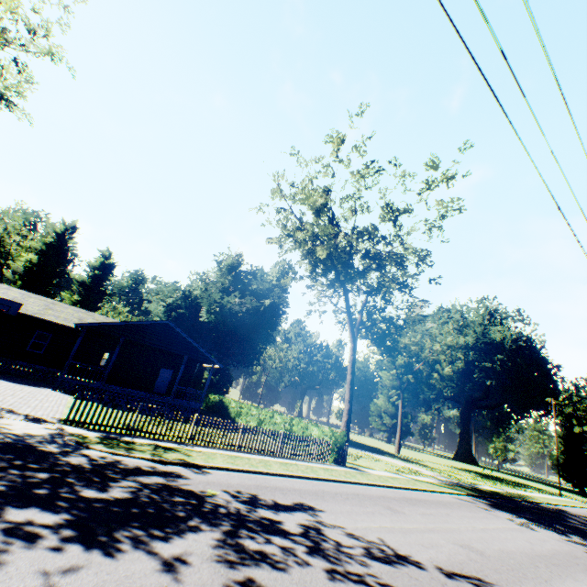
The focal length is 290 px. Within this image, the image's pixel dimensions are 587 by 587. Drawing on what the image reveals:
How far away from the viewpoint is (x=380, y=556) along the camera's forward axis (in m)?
6.57

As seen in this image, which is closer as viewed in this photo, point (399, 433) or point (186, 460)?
point (186, 460)

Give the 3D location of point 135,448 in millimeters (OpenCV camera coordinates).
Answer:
(-5374, 5280, 9969)

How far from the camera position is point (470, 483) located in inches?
987

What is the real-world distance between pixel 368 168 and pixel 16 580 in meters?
22.3

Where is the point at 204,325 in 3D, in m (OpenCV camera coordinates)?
(-13.19, 4.72, 43.75)

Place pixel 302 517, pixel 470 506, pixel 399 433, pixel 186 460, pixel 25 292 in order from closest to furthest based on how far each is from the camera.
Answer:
pixel 302 517, pixel 186 460, pixel 470 506, pixel 25 292, pixel 399 433

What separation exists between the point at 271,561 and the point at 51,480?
4962 mm

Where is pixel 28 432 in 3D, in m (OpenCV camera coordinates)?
(-8.15, 4.28, 9.04)

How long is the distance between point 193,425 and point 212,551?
361 inches

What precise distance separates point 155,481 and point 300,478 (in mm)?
6592

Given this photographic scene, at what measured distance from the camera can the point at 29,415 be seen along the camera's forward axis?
11.5 m

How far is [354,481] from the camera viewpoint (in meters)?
13.8

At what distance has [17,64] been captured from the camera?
14.9 meters

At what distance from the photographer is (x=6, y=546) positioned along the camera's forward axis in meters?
3.98

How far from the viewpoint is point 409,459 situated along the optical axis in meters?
37.3

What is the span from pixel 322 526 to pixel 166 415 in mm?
8442

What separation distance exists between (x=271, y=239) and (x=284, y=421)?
52.3 ft

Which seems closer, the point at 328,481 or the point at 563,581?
the point at 563,581

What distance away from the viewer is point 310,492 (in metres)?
10.4

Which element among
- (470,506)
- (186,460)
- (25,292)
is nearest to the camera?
(186,460)

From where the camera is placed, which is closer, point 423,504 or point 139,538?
point 139,538

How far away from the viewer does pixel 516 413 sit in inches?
2744
